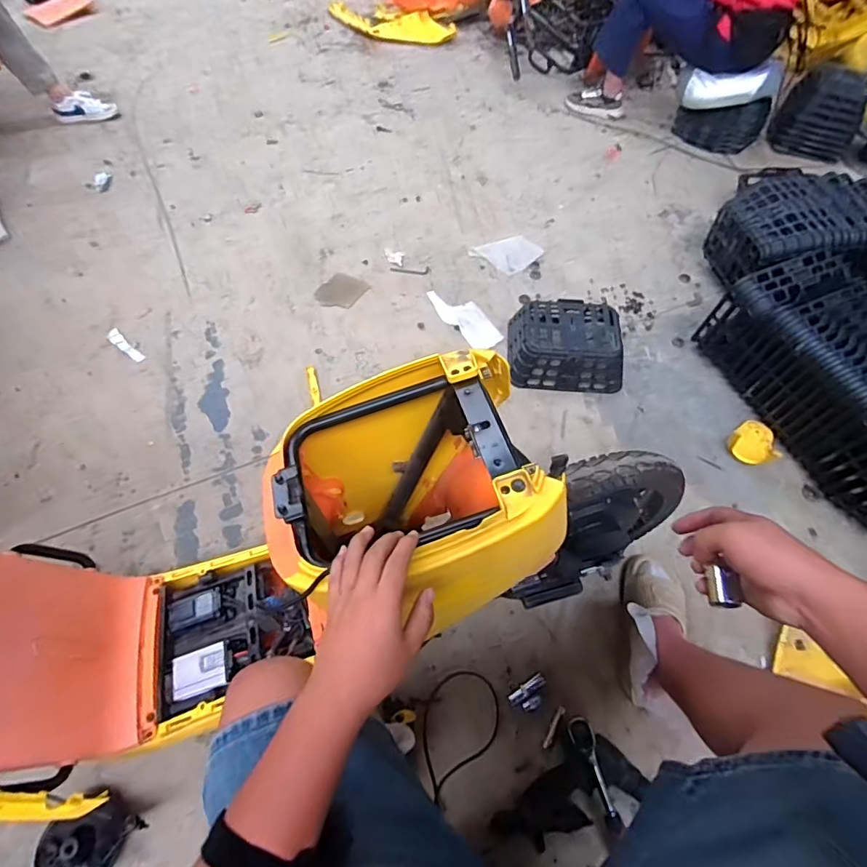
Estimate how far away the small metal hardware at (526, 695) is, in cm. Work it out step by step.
Edges: (511, 706), (545, 680)
Actual span across the line of sight ≈ 8.1 cm
Span in the image = sqrt((545 - 511)^2 + (706 - 680)^2) = 43 px
Focal length ≈ 490 px
Depth = focal length * actual span / span in the image = 490 * 8.1 / 43 = 92.3 cm
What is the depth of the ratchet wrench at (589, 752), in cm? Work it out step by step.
Edges: (574, 717), (621, 834)
Actual span across the line of sight ≈ 21.4 cm
Span in the image = sqrt((621 - 574)^2 + (834 - 717)^2) = 126 px
Depth = focal length * actual span / span in the image = 490 * 21.4 / 126 = 83.2 cm
